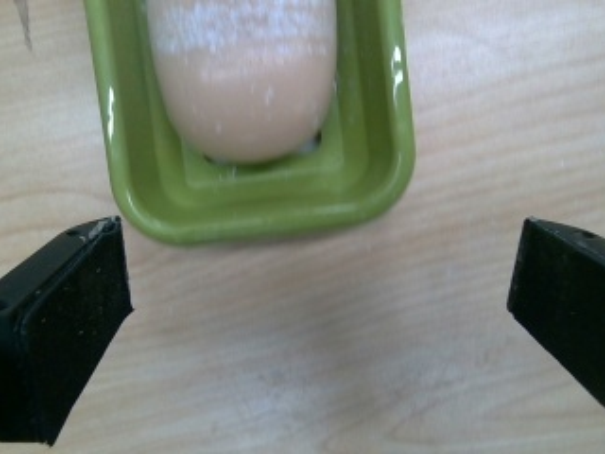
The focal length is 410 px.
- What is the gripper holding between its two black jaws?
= Nothing
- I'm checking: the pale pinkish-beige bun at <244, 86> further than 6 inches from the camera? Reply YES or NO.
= NO.
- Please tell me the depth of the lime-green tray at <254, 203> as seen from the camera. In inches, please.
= 5.6
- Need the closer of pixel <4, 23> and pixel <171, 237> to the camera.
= pixel <171, 237>
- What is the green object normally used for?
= It is normally used for holding or serving things.
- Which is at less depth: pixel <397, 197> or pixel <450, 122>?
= pixel <397, 197>
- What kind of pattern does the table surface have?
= Light wood grain
